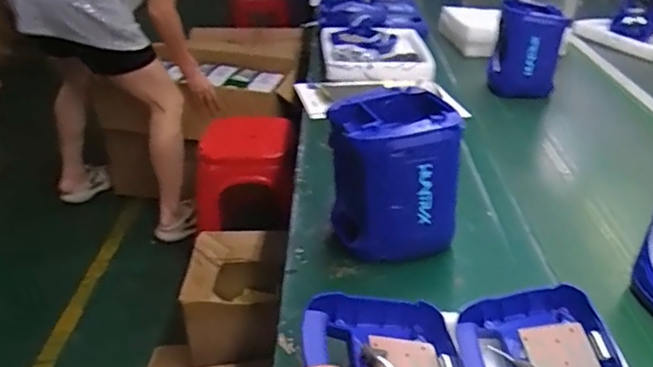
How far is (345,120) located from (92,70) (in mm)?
1431

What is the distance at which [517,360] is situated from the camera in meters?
0.61

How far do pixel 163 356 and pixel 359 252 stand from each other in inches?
37.81

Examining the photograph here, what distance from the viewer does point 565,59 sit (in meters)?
1.67

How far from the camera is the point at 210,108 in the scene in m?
2.15

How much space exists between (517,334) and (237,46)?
6.986ft

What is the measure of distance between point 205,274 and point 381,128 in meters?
0.91

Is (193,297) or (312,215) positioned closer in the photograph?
(312,215)

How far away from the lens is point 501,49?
1581mm

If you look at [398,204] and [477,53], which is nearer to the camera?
[398,204]

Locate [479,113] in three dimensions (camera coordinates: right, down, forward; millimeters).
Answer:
(427, -195, 1544)

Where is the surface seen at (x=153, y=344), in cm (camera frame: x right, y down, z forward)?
(-47.9, 45.8, 167.1)

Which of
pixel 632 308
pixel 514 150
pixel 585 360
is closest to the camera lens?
pixel 585 360

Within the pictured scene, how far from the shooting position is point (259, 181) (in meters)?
1.74

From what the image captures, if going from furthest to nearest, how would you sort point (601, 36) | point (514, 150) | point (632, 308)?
point (601, 36)
point (514, 150)
point (632, 308)

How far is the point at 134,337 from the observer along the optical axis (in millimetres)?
1689

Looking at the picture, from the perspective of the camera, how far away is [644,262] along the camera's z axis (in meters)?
0.76

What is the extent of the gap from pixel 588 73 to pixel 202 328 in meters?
1.29

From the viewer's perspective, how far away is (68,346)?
169.7cm

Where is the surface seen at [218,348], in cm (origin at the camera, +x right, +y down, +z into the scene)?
(-26.9, 42.4, 148.6)

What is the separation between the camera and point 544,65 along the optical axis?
146.9 cm

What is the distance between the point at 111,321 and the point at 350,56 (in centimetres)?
103.9

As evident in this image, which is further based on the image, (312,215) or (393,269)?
(312,215)
